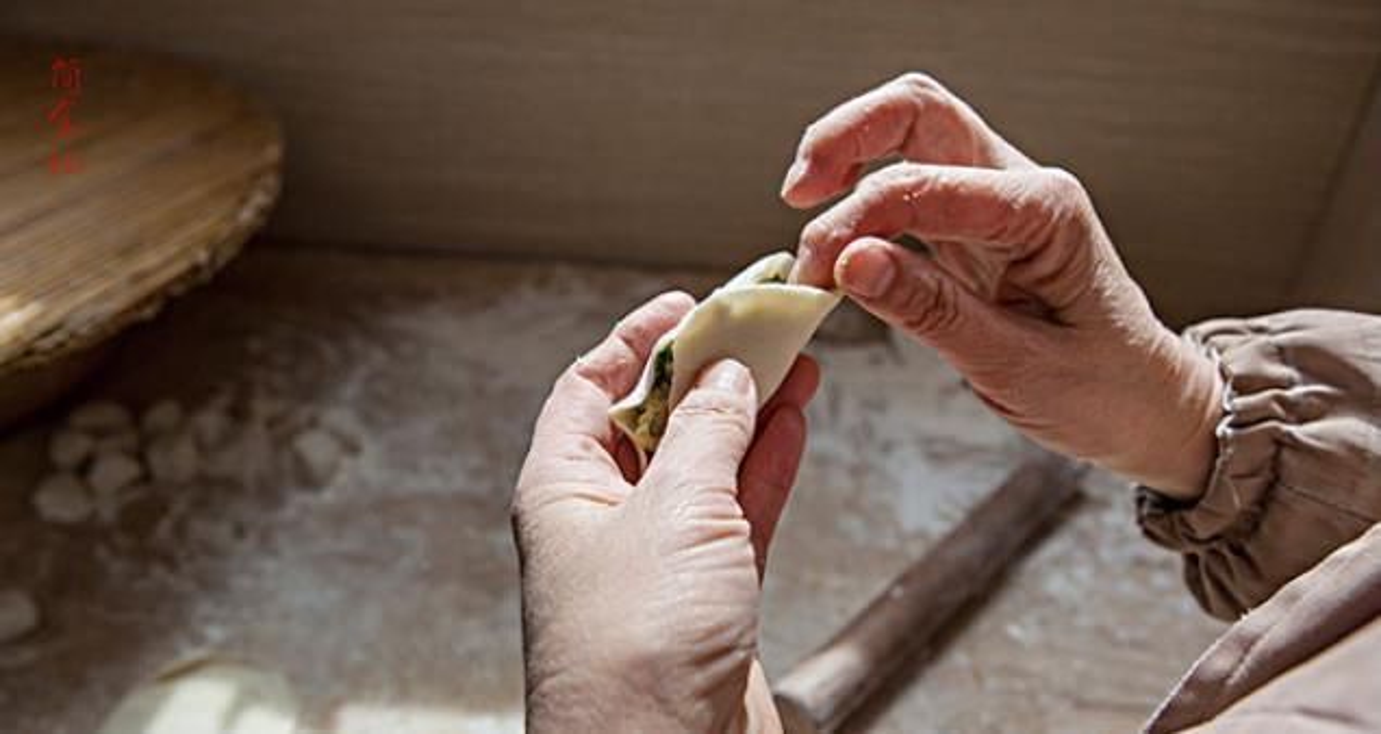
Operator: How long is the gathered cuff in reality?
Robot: The longest measurement of the gathered cuff is around 4.5 in.
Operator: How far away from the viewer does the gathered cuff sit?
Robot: The distance between the lens and the gathered cuff is 28.7 in.
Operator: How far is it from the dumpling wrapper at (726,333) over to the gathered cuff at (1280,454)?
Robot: A string stretched from the dumpling wrapper at (726,333) to the gathered cuff at (1280,454) would measure 8.2 in.
